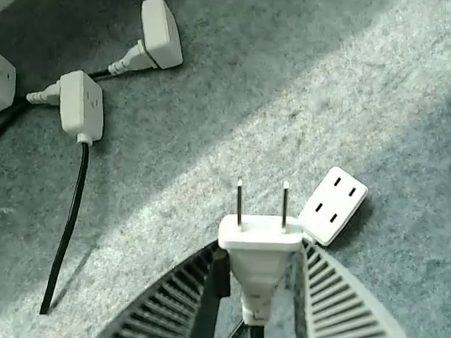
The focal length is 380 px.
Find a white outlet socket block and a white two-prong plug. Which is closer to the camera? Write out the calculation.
White outlet socket block: pixel (333, 205), depth ≈ 25.4 cm
White two-prong plug: pixel (256, 235), depth ≈ 11.4 cm
Comparison: 11.4 < 25.4
Closer to the camera: white two-prong plug
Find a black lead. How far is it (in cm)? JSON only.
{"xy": [76, 194], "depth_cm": 28.1}
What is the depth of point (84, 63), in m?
0.336
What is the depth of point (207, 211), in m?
0.282
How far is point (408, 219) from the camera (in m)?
0.267
